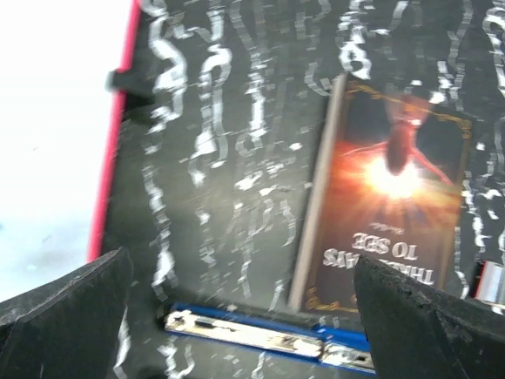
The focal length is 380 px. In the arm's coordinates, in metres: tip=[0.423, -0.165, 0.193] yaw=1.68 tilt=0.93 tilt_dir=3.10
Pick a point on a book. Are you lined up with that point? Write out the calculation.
Book: pixel (387, 187)
Spot straight below the gripper: (204, 240)
Gap right in the image ≈ 0.161 m
Gap up in the image ≈ 0.046 m
Image right, in the arm's axes = (cos(yaw), sin(yaw)) = (cos(1.68), sin(1.68)) = (-0.109, 0.994)
Image up, in the arm's axes = (-sin(yaw), cos(yaw)) = (-0.994, -0.109)
Move = gap right × image right + gap up × image up = 0.161 × (-0.109, 0.994) + 0.046 × (-0.994, -0.109) = (-0.063, 0.155) m
Target = tip + move = (0.423, -0.165) + (-0.063, 0.155) = (0.360, -0.010) m
Distance to move = √((-0.063)² + 0.155²) = 0.167 m
Lined up (within 0.02 m)? 0.167 ≥ 0.02, so no
